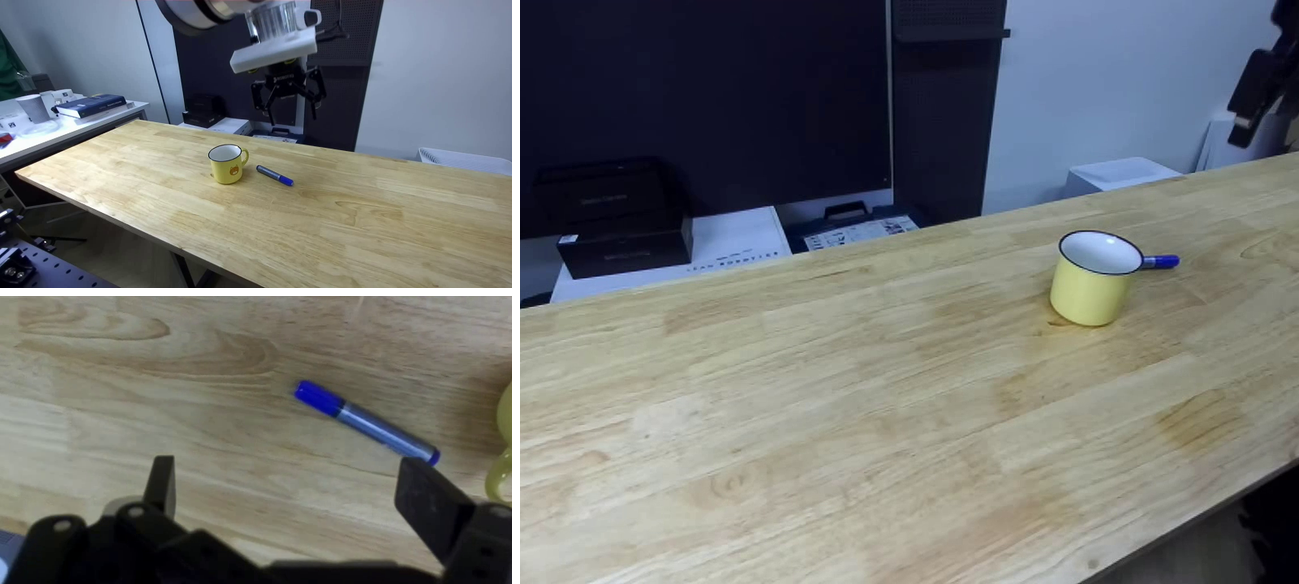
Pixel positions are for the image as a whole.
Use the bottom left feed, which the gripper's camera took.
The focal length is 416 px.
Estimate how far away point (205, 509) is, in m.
0.42
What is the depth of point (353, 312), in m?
0.32
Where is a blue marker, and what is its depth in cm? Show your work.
Location: (368, 423)
Opposite edges: (297, 386), (437, 461)
Span in pixels = √((437 − 297)² + (461 − 386)²) = 159 px
Real span ≈ 12.8 cm
Distance from the camera = focal length × real span / span in pixels = 416 × 12.8 / 159 = 33.5 cm
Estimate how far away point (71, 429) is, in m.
0.42
